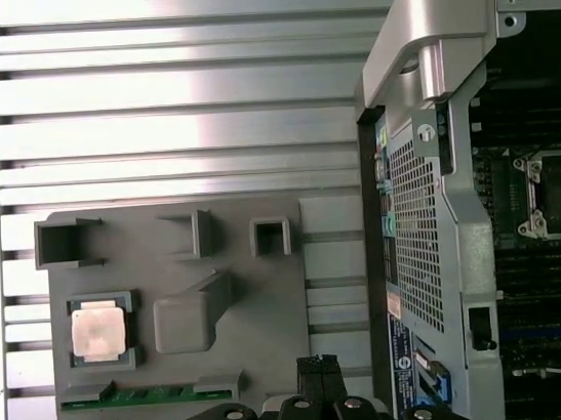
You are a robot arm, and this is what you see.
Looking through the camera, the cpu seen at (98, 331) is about 334 mm away.
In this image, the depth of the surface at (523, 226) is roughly 330 mm.
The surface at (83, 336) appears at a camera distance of 334 mm.
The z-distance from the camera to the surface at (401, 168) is 273 mm.
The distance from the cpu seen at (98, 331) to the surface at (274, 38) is 292 mm.
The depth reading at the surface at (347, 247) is 355 mm.
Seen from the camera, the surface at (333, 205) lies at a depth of 357 mm.
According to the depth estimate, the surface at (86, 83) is 366 mm from the camera.
